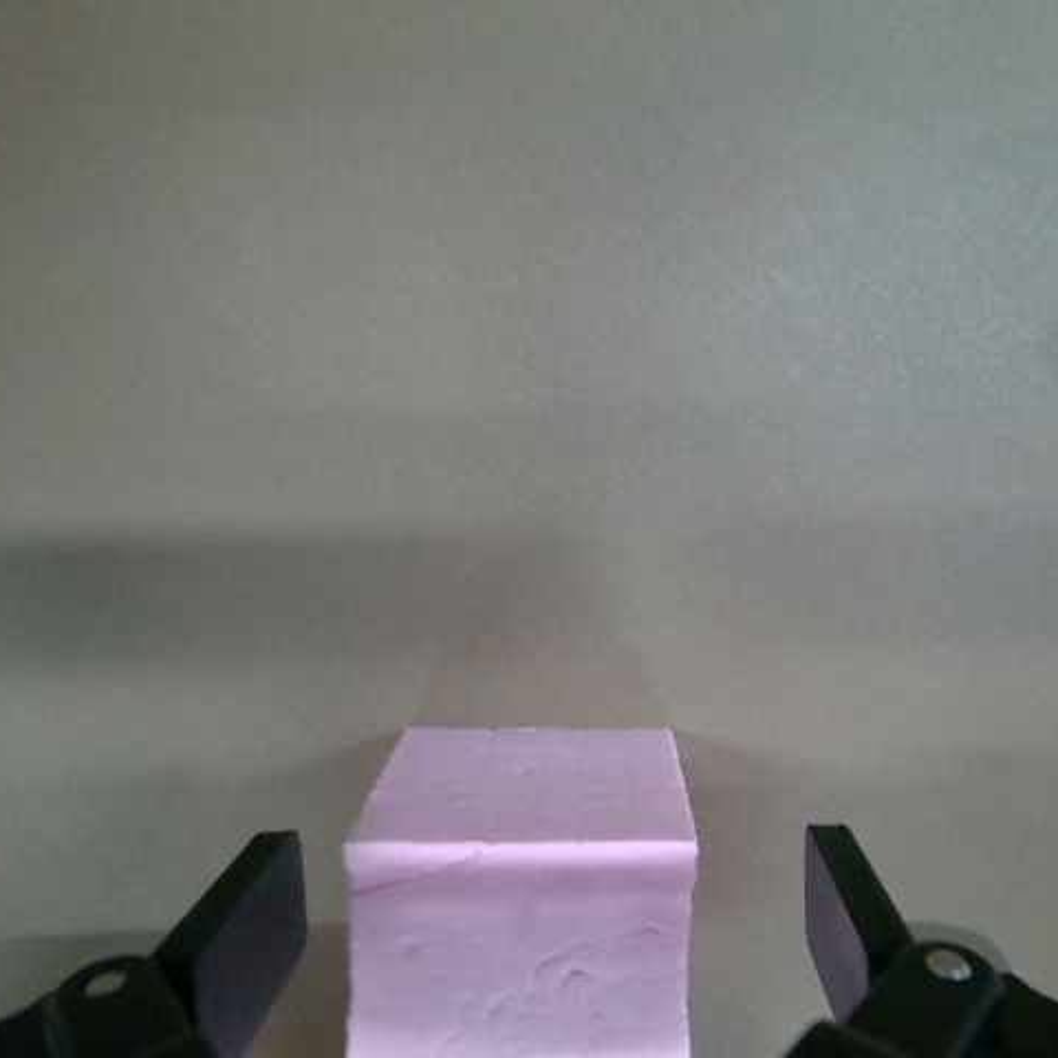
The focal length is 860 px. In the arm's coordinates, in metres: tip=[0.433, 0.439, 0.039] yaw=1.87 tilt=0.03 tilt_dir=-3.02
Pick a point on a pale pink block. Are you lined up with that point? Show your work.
Pale pink block: at (516, 904)
Spot straight below the gripper: (555, 842)
Error right in the picture ≈ -0.005 m
Error up in the picture ≈ 0.000 m
Picture right, in the arm's axes = (cos(yaw), sin(yaw)) = (cos(1.87), sin(1.87)) = (-0.295, 0.956)
Picture up, in the arm's axes = (-sin(yaw), cos(yaw)) = (-0.956, -0.295)
Move = error right × picture right + error up × picture up = -0.005 × (-0.295, 0.956) + 0.000 × (-0.956, -0.295) = (0.001, -0.005) m
Target = tip + move = (0.433, 0.439) + (0.001, -0.005) = (0.434, 0.434) m
Distance to move = √(0.001² + (-0.005)²) = 0.005 m
Lined up (within 0.02 m)? 0.005 < 0.02, so yes
